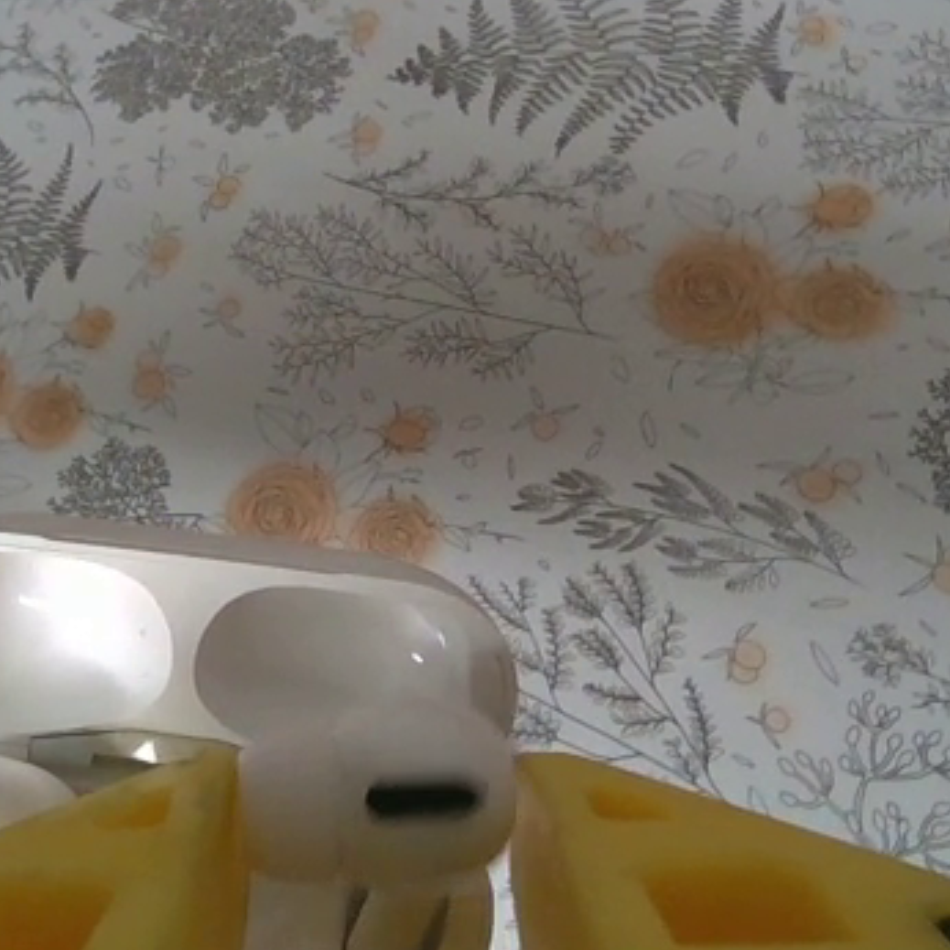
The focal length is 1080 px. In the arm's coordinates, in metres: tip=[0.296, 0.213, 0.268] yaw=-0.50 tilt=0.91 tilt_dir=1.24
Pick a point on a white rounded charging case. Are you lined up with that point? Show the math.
White rounded charging case: pixel (56, 643)
Spot straight below the gripper: (378, 805)
Error right in the picture ~ -0.027 m
Error up in the picture ~ 0.014 m
Picture right, in the arm's axes = (cos(yaw), sin(yaw)) = (cos(-0.50), sin(-0.50)) = (0.878, -0.479)
Picture up, in the arm's axes = (-sin(yaw), cos(yaw)) = (0.479, 0.878)
Move = error right * picture right + error up * picture up = -0.027 * (0.878, -0.479) + 0.014 * (0.479, 0.878) = (-0.017, 0.025) m
Target = tip + move = (0.296, 0.213) + (-0.017, 0.025) = (0.279, 0.238) m
Distance to move = sqrt((-0.017)**2 + 0.025**2) = 0.030 m
Lined up (within 0.02 m)? 0.030 >= 0.02, so no
